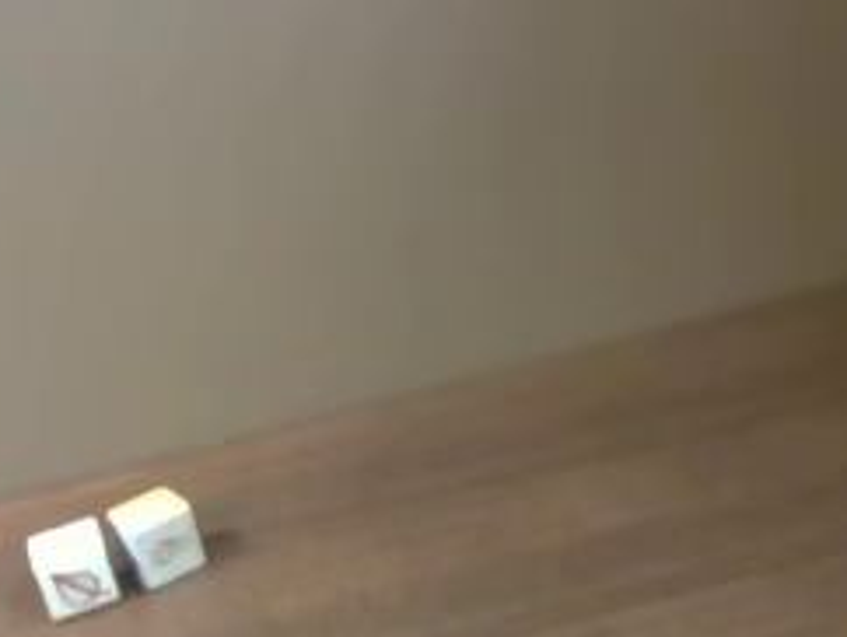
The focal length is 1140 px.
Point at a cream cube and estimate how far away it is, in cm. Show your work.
Position in the image: (155, 526)
Endpoints: (141, 495), (181, 576)
Span in the image = sqrt((181 - 141)**2 + (576 - 495)**2) = 90 px
Real span ~ 4.1 cm
Distance = focal length * real span / span in the image = 1140 * 4.1 / 90 = 51.9 cm
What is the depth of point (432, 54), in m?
0.591
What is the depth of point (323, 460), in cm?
59.9
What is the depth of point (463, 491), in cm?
54.3
